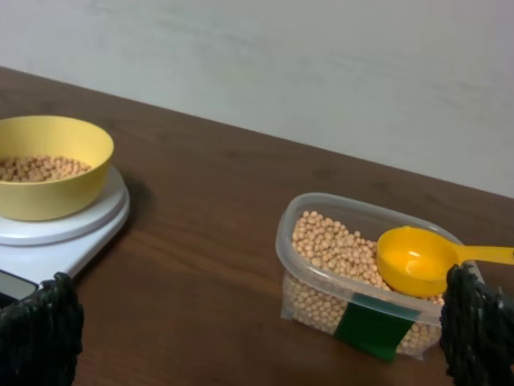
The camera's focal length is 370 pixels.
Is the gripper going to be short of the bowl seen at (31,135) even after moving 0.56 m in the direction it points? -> no
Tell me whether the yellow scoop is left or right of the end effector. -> right
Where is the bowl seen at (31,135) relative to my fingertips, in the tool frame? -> left: 0.21 m, down: 0.03 m and forward: 0.25 m
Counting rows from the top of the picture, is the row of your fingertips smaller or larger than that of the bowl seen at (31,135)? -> larger
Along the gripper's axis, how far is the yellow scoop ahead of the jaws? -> about 0.19 m
